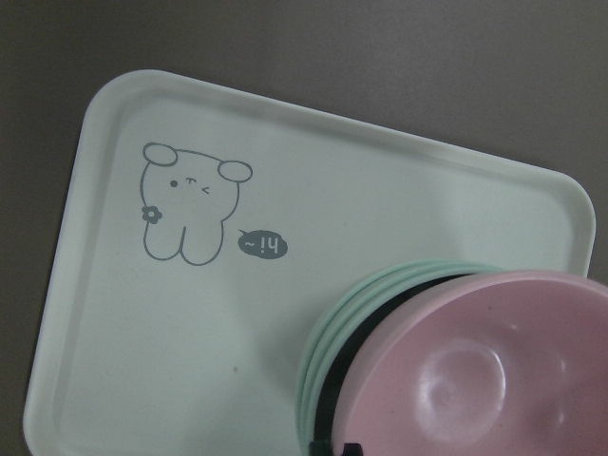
Along the camera's viewing axis, pixel (85,103) is 9 in out.
Along the camera's viewing axis, pixel (421,273) is 10 in out.
Along the camera's viewing axis, pixel (272,265) is 10 in out.
Along the camera's viewing axis, pixel (407,150) is 10 in out.
Along the camera's viewing axis, pixel (392,383) is 8 in out.
Along the camera's viewing axis, pixel (31,420) is 9 in out.
In camera coordinates, pixel (66,121) has a depth of 9 in.
Between pixel (66,121) and pixel (407,150), the distance is 7 in.
